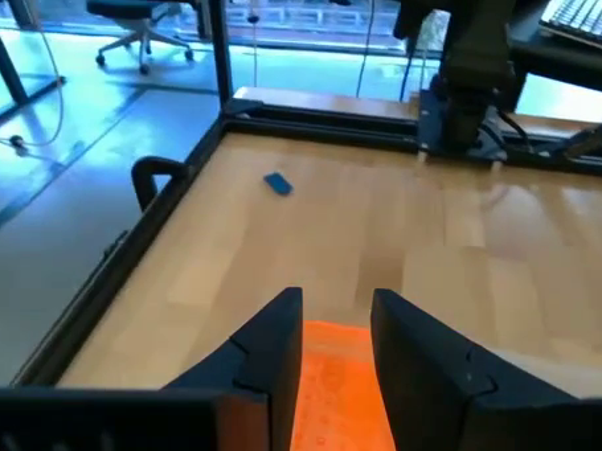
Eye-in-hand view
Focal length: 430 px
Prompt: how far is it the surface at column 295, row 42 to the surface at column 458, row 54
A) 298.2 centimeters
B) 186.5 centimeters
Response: A

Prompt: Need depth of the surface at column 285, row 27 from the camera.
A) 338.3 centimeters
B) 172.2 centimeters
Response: A

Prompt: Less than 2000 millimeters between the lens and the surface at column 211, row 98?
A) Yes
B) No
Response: B

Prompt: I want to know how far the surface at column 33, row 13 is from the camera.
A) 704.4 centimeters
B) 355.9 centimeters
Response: B

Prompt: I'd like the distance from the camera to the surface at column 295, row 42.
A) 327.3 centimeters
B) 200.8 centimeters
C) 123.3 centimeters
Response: A

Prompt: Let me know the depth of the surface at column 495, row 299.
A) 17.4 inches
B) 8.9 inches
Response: A

